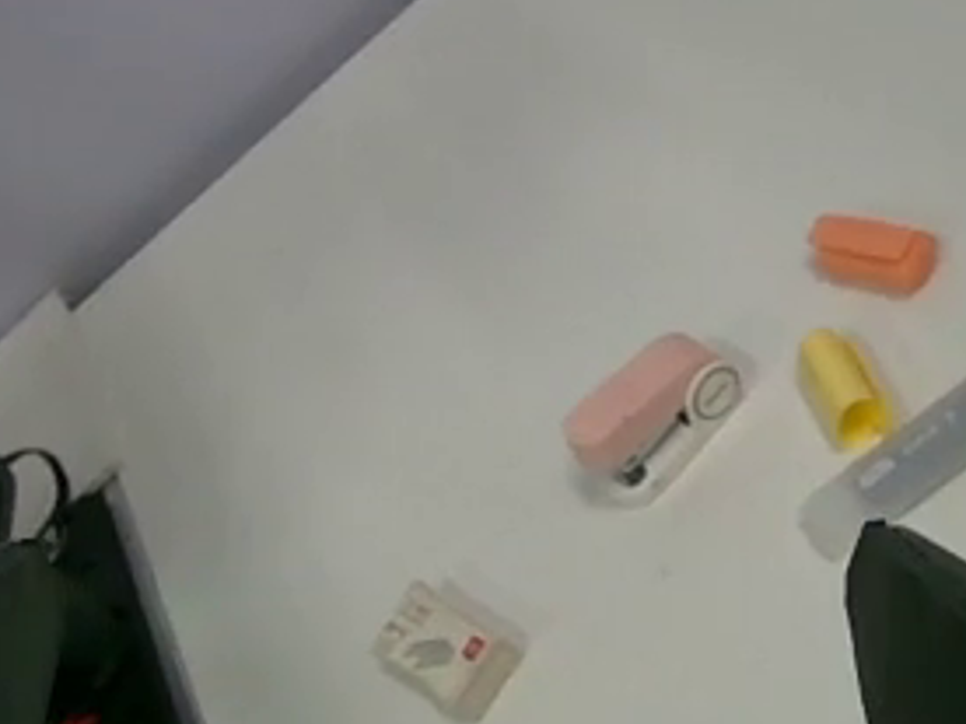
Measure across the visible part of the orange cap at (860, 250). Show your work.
Actual size ≈ 4.6 cm
Endpoints: (808, 238), (931, 267)
Size in the image = √((931 − 808)² + (267 − 238)²) = 126 px
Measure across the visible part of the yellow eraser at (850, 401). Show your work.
Actual size ≈ 4.3 cm
Endpoints: (811, 333), (872, 439)
Size in the image = √((872 − 811)² + (439 − 333)²) = 122 px
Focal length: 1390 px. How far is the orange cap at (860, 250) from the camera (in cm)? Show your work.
Distance from the camera = focal length × actual size / size in the image = 1390 × 4.6 / 126 = 50.7 cm
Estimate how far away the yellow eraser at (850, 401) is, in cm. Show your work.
Distance from the camera = focal length × actual size / size in the image = 1390 × 4.3 / 122 = 49.0 cm
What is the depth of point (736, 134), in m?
0.59
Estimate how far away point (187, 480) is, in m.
0.67
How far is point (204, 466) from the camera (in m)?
0.66
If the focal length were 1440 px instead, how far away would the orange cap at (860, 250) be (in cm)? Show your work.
Distance from the camera = focal length × actual size / size in the image = 1440 × 4.6 / 126 = 52.6 cm
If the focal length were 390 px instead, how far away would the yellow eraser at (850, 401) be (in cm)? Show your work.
Distance from the camera = focal length × actual size / size in the image = 390 × 4.3 / 122 = 13.7 cm
